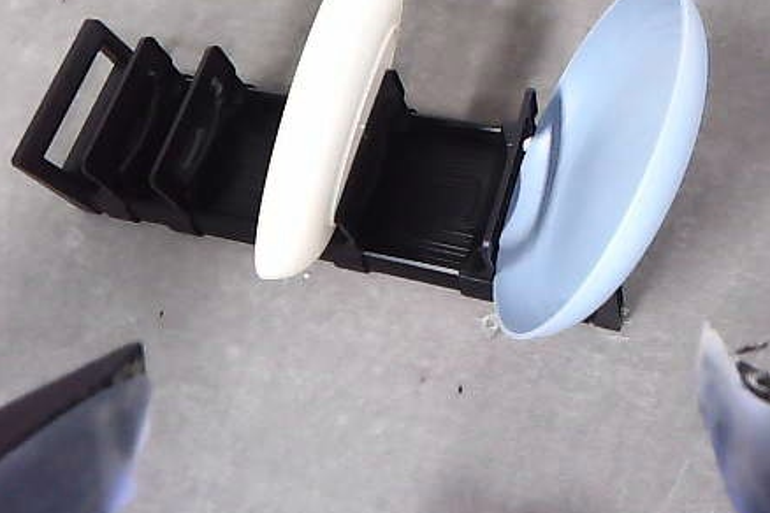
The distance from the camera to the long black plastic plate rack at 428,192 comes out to 21 inches.
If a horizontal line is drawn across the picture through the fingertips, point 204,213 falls above it.
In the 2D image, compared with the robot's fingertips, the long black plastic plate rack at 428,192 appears higher.
